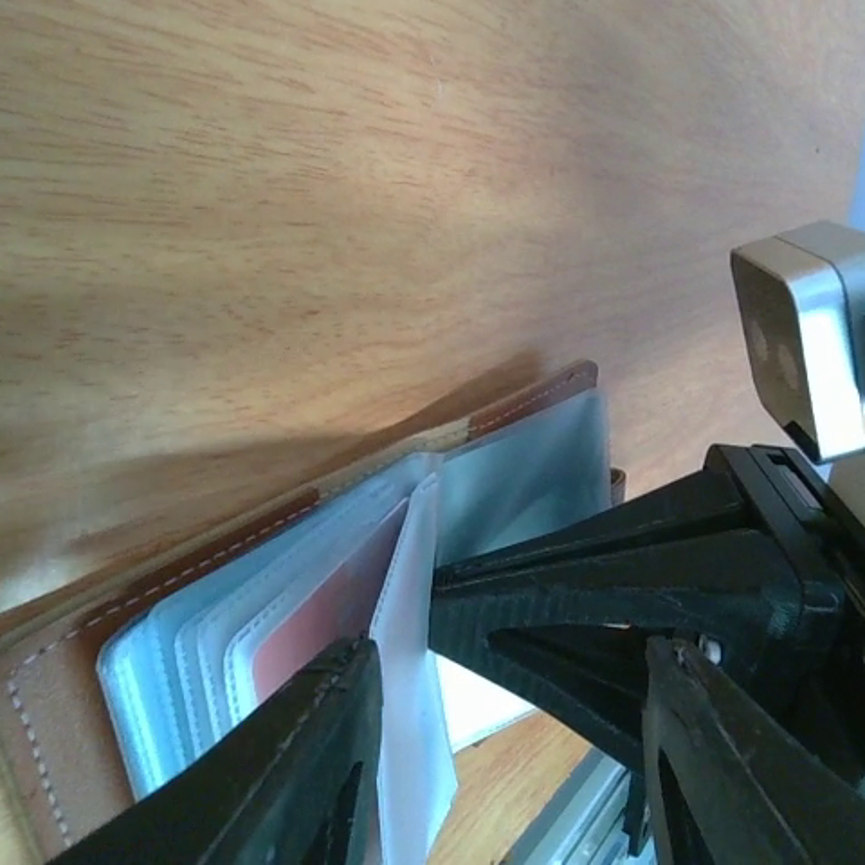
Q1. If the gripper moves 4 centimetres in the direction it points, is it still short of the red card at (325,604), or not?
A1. No

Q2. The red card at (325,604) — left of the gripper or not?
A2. Yes

